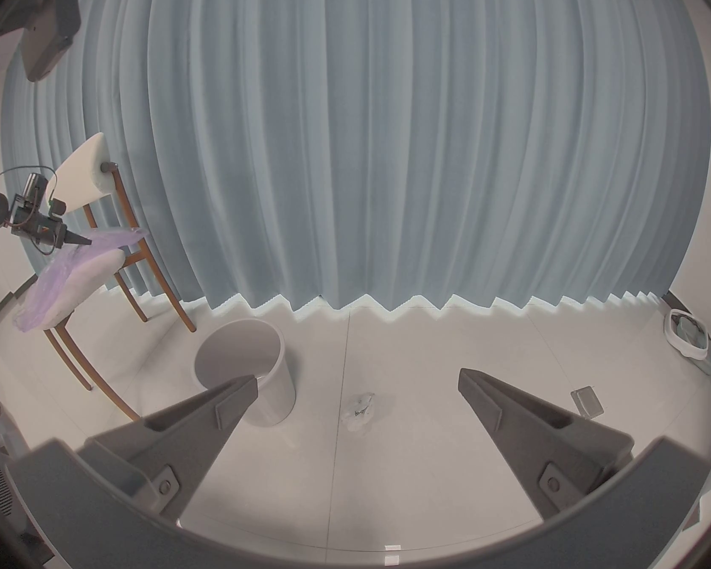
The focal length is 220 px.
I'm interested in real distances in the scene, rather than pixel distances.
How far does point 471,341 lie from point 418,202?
1.602 feet

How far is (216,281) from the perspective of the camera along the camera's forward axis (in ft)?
2.769

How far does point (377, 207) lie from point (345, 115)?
28.9 centimetres

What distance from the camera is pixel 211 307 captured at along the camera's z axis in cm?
86.0

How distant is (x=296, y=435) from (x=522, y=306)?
0.929 m

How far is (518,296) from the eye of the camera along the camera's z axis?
0.787 meters

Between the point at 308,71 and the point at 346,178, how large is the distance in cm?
31.6

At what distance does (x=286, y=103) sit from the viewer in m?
0.484

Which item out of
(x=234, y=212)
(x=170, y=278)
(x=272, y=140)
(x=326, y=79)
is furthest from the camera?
(x=170, y=278)

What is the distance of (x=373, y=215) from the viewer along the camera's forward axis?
69.2 centimetres

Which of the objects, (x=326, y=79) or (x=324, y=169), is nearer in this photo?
(x=326, y=79)

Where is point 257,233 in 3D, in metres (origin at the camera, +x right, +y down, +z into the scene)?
(-0.360, -0.183, 0.754)

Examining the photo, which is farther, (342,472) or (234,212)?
(234,212)

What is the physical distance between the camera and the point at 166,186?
0.566 meters

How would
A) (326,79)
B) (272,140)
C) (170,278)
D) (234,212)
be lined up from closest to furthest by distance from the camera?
(326,79) → (272,140) → (234,212) → (170,278)

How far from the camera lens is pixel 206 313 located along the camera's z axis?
87.5 cm

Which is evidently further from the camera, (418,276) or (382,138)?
(418,276)

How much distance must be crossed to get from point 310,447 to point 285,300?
1.958 feet

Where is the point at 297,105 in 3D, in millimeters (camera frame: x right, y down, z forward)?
(-170, -510, 503)

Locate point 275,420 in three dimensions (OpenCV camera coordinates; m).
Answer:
(-0.205, 0.352, 0.502)

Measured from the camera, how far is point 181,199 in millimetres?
618

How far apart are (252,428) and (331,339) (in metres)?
0.376

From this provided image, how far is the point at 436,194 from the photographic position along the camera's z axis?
608 millimetres
